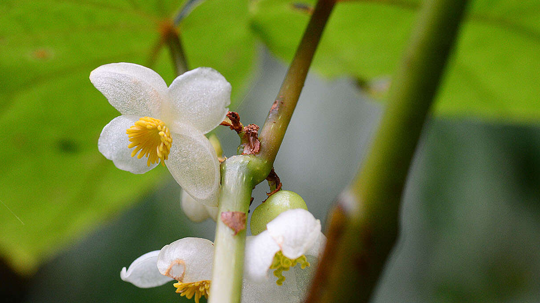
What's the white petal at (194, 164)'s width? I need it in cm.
0.8
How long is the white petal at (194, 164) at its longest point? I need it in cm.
1.5
